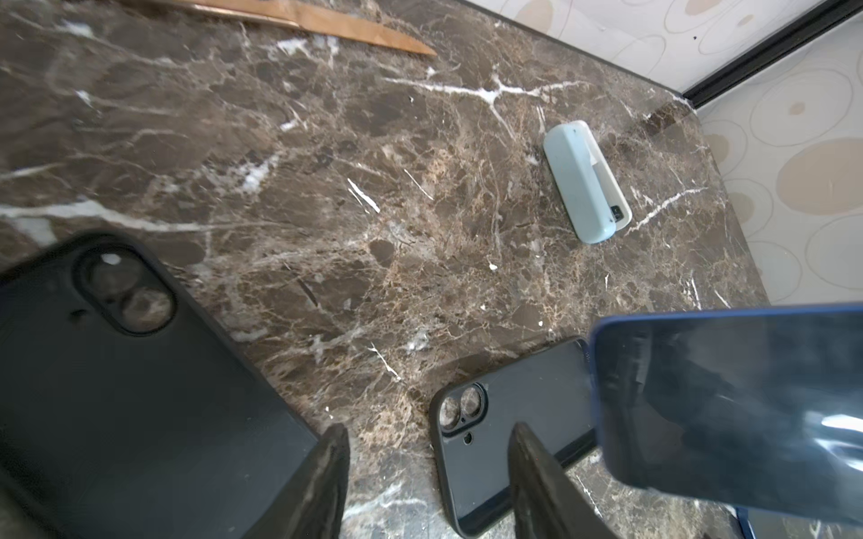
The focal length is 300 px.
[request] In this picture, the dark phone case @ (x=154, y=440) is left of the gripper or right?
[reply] left
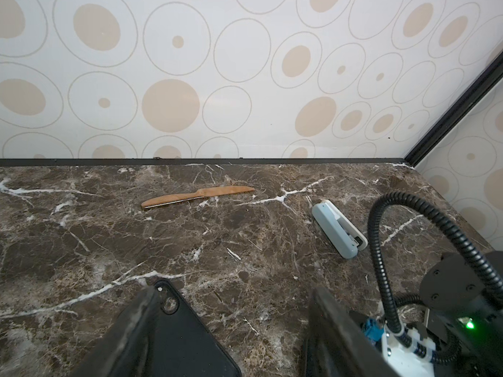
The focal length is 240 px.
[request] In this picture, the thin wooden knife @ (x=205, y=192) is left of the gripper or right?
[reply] left
